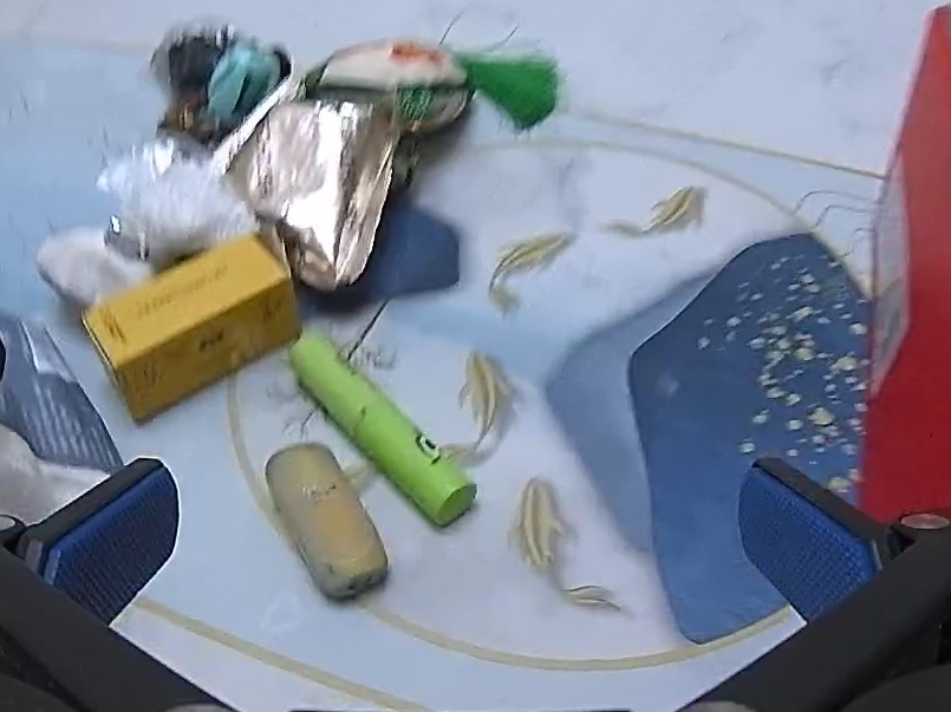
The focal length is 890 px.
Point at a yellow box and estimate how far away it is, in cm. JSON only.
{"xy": [190, 320], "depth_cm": 28.5}
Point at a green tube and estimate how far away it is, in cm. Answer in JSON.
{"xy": [379, 429], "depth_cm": 27.1}
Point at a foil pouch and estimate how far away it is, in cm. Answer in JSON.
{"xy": [318, 189], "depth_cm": 34.0}
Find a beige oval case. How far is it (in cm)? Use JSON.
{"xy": [327, 522], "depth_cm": 24.5}
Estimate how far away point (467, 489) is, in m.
0.259
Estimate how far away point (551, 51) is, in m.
0.472
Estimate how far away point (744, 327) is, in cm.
31.9
